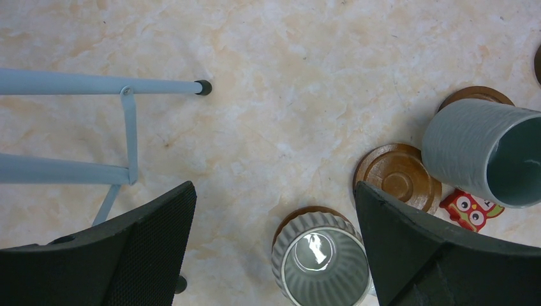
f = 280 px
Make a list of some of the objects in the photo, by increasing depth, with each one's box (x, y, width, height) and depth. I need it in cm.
- light gray cup: [422, 99, 119, 109], 23.8 cm
- ribbed gray cup: [272, 212, 99, 94], 32.7 cm
- red cartoon figure: [440, 189, 64, 43], 33.4 cm
- brown wooden coaster: [272, 206, 79, 40], 34.3 cm
- brown wooden coaster: [353, 143, 88, 71], 34.7 cm
- brown wooden coaster: [438, 86, 76, 26], 35.9 cm

